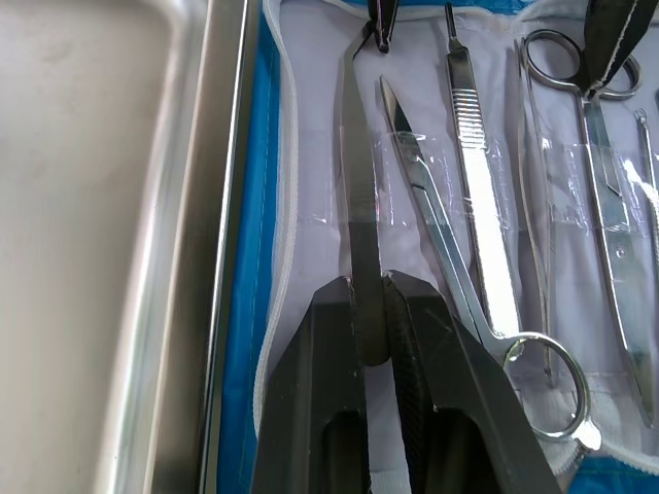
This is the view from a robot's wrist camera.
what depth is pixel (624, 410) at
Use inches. 4.3
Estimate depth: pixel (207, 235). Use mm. 100
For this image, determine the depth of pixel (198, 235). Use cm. 10.0
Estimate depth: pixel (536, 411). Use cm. 10.4
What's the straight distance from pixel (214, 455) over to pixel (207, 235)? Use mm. 51
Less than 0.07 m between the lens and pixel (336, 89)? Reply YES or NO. NO
